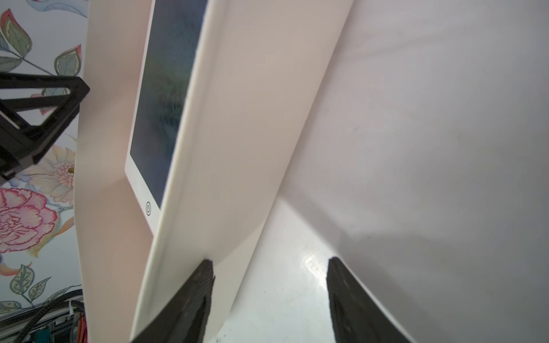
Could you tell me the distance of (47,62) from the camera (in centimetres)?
29.2

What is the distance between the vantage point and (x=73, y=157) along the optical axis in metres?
0.379

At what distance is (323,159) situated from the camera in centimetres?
10.8

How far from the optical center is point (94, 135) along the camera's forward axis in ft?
0.754

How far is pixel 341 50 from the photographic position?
101mm

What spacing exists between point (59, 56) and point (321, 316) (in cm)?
46.0

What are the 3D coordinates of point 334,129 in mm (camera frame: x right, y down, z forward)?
(36, -18, 104)

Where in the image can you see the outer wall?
(238,148)

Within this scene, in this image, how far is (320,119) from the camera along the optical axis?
109mm

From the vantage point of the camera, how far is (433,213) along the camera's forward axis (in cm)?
7.8

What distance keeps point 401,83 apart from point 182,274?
0.127 metres

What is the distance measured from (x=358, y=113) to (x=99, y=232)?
11.44 inches

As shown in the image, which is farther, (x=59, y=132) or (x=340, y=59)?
(x=59, y=132)

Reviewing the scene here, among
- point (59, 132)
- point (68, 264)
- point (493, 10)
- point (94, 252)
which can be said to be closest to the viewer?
point (493, 10)

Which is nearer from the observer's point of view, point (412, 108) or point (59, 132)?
point (412, 108)

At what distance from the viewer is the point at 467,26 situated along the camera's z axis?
0.237 ft

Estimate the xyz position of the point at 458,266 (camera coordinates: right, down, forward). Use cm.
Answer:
(7.3, 3.6, 7.3)

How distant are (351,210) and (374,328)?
0.048m
